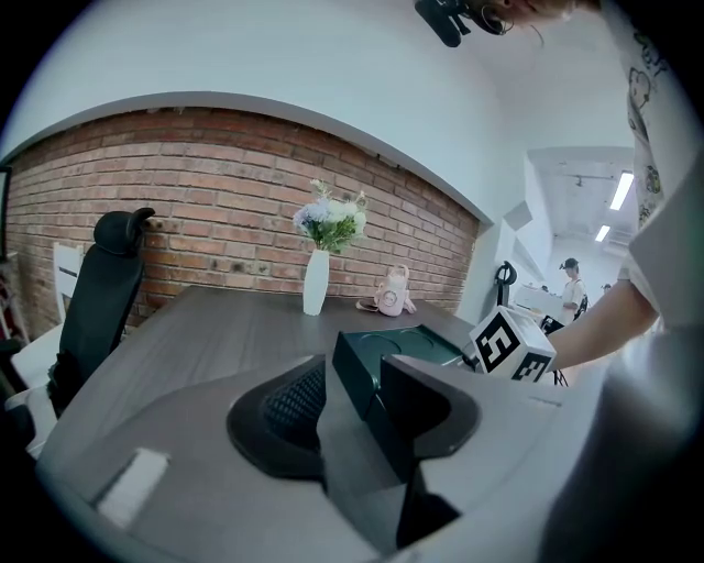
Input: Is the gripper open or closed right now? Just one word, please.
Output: Open
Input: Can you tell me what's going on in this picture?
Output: A gripper with black fingers reaches toward a dark green box on a table, with a vase of flowers, a pink item and a person's arm nearby.
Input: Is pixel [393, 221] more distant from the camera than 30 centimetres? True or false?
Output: True.
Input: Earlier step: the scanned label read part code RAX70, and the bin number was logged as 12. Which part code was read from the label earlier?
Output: Part code RAX70
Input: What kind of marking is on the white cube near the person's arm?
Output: It has black-and-white square marker patterns on its faces.
